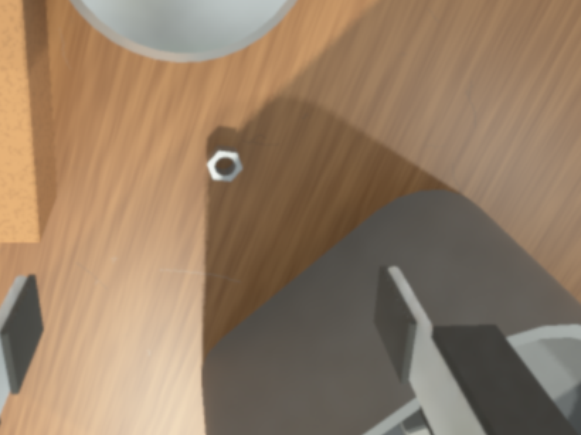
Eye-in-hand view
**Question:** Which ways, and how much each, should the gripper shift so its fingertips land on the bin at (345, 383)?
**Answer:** 49 millimetres to the right, 62 millimetres down and 33 millimetres forward in the hand's frame.

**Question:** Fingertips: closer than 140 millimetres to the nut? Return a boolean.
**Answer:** True

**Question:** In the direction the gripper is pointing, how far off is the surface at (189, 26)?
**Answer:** 56 millimetres from the fingertips.

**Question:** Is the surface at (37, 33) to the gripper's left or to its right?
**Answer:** left

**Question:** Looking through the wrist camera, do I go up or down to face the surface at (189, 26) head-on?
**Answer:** Nudge it up.

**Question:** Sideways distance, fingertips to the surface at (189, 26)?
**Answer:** Something like 5 millimetres to the left.

